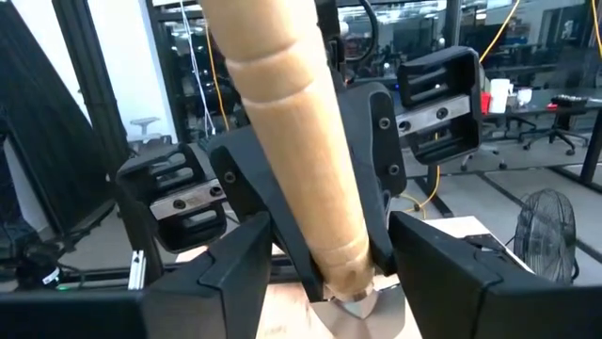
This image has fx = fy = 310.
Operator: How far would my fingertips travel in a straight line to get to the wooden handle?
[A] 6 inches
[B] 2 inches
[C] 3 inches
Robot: C
